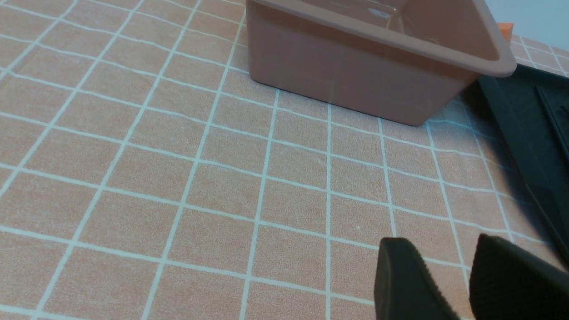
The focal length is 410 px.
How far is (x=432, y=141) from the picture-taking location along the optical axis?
0.37 meters

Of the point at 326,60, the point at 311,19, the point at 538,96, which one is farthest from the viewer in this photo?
the point at 538,96

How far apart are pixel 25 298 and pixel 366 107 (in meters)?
0.28

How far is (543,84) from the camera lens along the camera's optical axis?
0.51 metres

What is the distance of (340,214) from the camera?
282 mm

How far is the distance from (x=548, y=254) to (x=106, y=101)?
13.61 inches

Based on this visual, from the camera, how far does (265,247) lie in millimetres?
248

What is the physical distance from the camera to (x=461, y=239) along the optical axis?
0.971ft

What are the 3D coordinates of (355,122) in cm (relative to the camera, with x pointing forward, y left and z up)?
(36.0, -6.2, 3.3)

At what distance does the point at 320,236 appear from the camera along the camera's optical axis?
26.4 cm

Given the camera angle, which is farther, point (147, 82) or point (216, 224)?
point (147, 82)

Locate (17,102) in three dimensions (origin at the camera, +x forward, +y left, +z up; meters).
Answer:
(0.275, 0.178, 0.038)

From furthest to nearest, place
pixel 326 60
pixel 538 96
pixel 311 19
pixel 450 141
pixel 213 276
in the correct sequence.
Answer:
pixel 538 96
pixel 450 141
pixel 326 60
pixel 311 19
pixel 213 276

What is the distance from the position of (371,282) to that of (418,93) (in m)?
0.17

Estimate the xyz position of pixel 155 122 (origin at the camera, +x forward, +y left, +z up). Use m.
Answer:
(0.296, 0.093, 0.027)

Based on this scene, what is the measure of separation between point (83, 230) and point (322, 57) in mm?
206

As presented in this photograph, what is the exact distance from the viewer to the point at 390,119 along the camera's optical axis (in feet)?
1.22

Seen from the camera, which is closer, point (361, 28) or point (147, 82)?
point (361, 28)

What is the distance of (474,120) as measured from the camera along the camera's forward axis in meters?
0.41

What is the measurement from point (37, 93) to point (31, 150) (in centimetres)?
5.4

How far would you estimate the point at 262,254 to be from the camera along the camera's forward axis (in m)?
0.24

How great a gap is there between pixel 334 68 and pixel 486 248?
0.793 ft

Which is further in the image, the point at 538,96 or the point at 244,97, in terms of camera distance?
the point at 538,96
